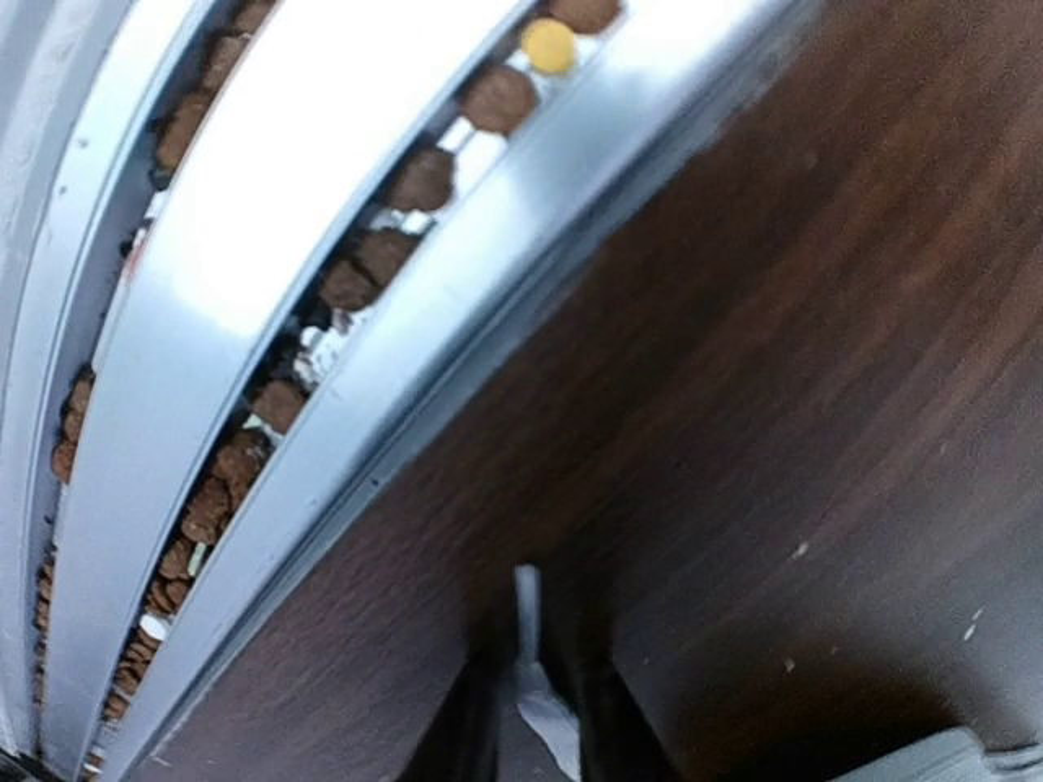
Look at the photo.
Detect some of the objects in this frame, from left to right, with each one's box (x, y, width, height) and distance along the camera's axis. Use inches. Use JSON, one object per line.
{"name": "silver metal rail", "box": [42, 0, 488, 774], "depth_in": 2.0}
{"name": "brown pellet", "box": [52, 440, 25, 45], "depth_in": 3.0}
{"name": "silver metal rail", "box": [104, 0, 712, 779], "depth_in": 1.9}
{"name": "brown pellet", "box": [155, 91, 57, 82], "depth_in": 2.1}
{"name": "brown pellet", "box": [160, 538, 34, 40], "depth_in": 3.4}
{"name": "brown pellet", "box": [166, 582, 25, 29], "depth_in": 3.5}
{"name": "brown pellet", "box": [200, 36, 49, 57], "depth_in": 1.9}
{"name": "brown pellet", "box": [251, 380, 55, 53], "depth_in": 2.8}
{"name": "brown pellet", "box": [318, 257, 62, 56], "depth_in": 2.5}
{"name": "brown pellet", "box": [355, 228, 64, 59], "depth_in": 2.4}
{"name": "brown pellet", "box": [383, 147, 72, 65], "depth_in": 2.3}
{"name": "brown pellet", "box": [461, 65, 77, 70], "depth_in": 2.1}
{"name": "yellow round pellet", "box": [522, 18, 53, 57], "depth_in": 2.0}

